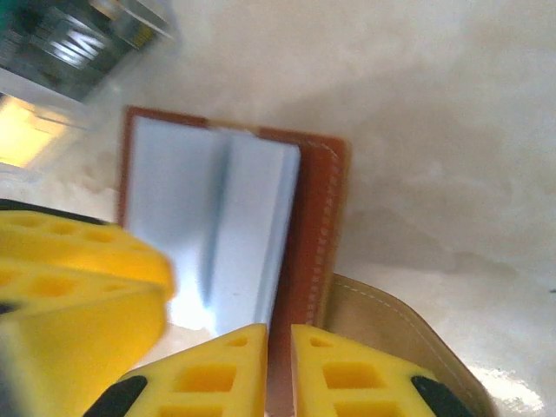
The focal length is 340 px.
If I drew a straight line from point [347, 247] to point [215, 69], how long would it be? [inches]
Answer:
Between point [347, 247] and point [215, 69], the distance is 4.1 in.
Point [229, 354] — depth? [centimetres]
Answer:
The camera sees point [229, 354] at a depth of 7.2 cm.
